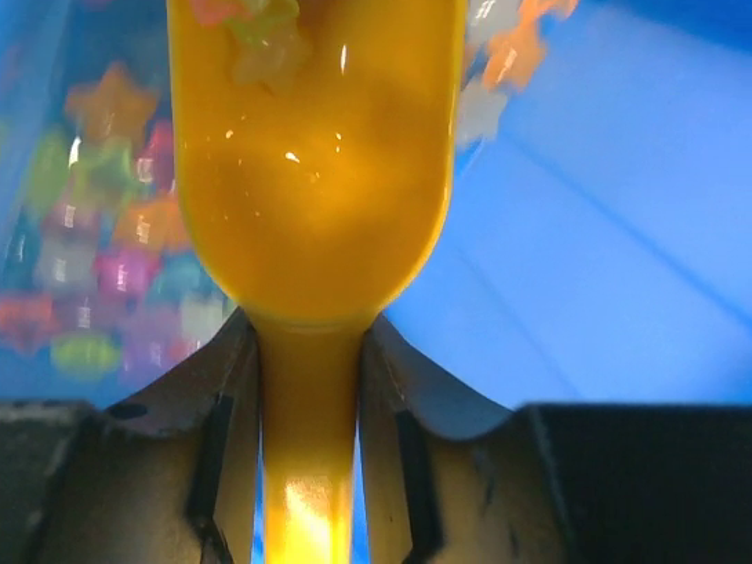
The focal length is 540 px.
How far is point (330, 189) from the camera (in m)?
0.12
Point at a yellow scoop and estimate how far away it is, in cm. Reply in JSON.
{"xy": [315, 188], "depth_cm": 11.8}
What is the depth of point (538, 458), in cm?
3.4
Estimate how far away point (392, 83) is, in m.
0.11
